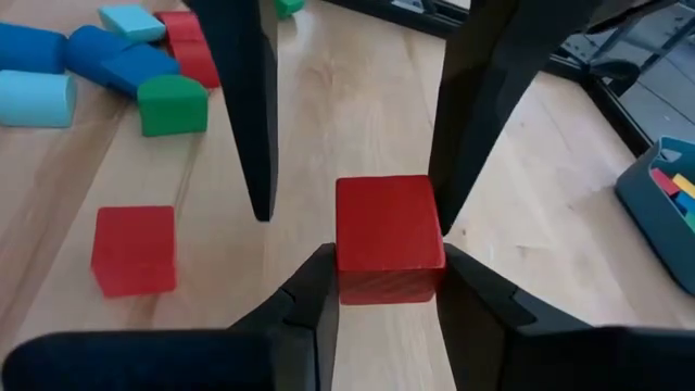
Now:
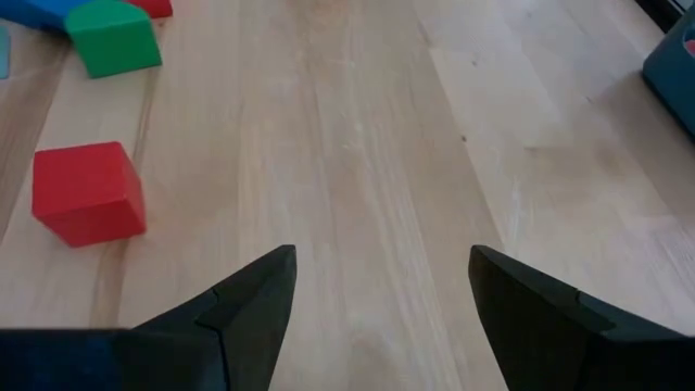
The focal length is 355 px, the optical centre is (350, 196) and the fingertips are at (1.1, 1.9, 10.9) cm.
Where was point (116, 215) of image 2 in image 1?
[158, 275]
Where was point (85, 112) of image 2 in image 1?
[134, 167]
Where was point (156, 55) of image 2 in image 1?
[204, 124]
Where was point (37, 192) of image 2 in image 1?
[97, 245]
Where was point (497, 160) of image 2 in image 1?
[491, 255]
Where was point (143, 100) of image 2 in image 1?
[186, 163]
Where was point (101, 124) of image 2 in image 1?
[146, 182]
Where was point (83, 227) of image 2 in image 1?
[125, 281]
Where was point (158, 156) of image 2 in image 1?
[193, 219]
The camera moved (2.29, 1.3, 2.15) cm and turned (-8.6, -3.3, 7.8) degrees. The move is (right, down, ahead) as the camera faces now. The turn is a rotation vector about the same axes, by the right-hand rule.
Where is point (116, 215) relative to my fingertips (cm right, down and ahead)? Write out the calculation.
Same point in image 1: (158, 275)
Lens distortion: small
With the camera's turn undone = (158, 275) rotated by (8.6, 3.3, -7.8) degrees = (196, 242)
Shift in x = 196 − 116 = 80 px
Pixels from centre = 196 − 350 = -154 px
Depth = (focal length × move right − pixels from centre × move ahead) ÷ shift = (355 × 2.29 − (-154) × 2.15) ÷ 80 = (812.95 − (-331.1)) ÷ 80 = 1144.05 ÷ 80 = 14.3 cm
Right of the camera = (x − centre x) × depth ÷ focal length = (116 − 350) × 14.3 ÷ 355 = -9.4 cm
Down from the camera = (y − centre y) × depth ÷ focal length = (215 − 196) × 14.3 ÷ 355 = 0.8 cm
From the fingertips = (right, down, depth) − fingertips = (-9.4, 0.8, 14.3) − (1.1, 1.9, 10.9) = (-10.5, -1.1, 3.4) cm
Would closing now pinch that exact spot? no
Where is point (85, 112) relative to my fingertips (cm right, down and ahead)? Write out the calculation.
Same point in image 1: (134, 167)
Lens distortion: small
With the camera's turn undone = (134, 167) rotated by (8.6, 3.3, -7.8) degrees = (152, 142)
Shift in x = 152 − 85 = 67 px
Pixels from centre = 152 − 350 = -198 px
Depth = (focal length × move right − pixels from centre × move ahead) ÷ shift = (355 × 2.29 − (-198) × 2.15) ÷ 67 = (812.95 − (-425.7)) ÷ 67 = 1238.65 ÷ 67 = 18.5 cm
Right of the camera ≈ -14.0 cm
Down from the camera ≈ -4.4 cm
From the fingertips = (right, down, depth) − fingertips = (-14.0, -4.4, 18.5) − (1.1, 1.9, 10.9) = (-15.1, -6.3, 7.6) cm
Would closing now pinch that exact spot? no
